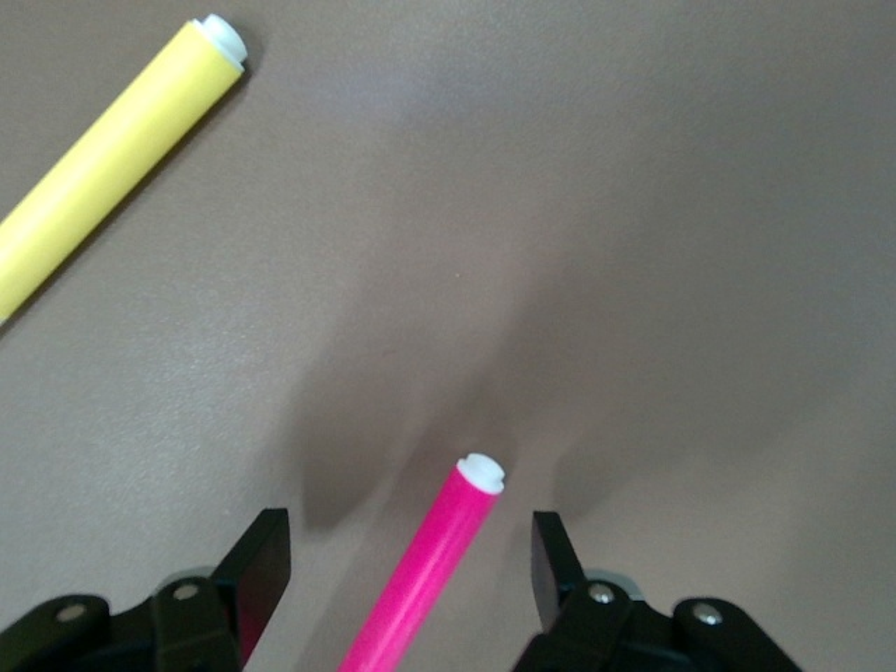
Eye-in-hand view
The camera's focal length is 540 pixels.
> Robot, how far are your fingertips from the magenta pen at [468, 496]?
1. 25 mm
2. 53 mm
1.
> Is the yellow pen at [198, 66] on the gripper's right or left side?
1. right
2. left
2.
